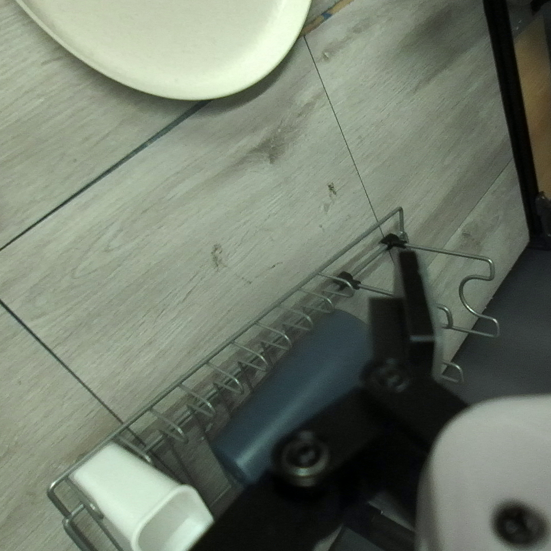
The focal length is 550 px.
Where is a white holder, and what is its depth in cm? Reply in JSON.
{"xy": [154, 511], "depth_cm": 30.8}
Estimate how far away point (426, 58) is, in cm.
59.6
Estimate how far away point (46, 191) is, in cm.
33.3
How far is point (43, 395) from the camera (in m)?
0.352
